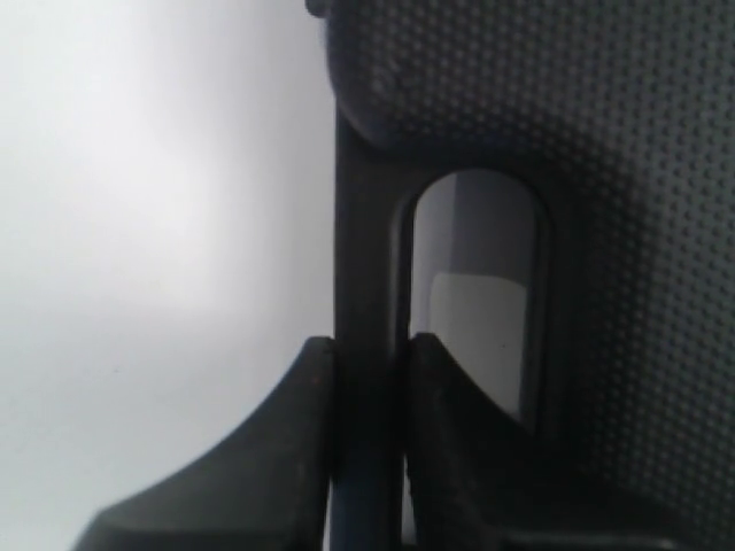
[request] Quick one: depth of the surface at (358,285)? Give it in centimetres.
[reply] The distance between the lens and the surface at (358,285) is 10.9 cm.
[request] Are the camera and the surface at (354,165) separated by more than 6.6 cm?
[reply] Yes
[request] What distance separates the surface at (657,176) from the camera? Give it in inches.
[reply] Measured from the camera, the surface at (657,176) is 3.5 in away.
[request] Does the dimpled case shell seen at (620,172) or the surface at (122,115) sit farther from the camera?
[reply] Out of the dimpled case shell seen at (620,172) and the surface at (122,115), the one further from the camera is the surface at (122,115).
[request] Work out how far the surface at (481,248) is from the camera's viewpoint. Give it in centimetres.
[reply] The distance between the lens and the surface at (481,248) is 13.7 cm.
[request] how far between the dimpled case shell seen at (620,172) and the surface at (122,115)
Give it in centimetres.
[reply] The dimpled case shell seen at (620,172) and the surface at (122,115) are 11.9 cm apart.
